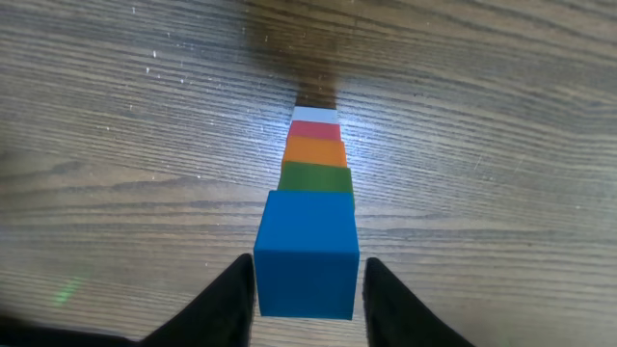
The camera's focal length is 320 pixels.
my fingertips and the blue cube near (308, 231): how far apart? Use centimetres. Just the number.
2.0
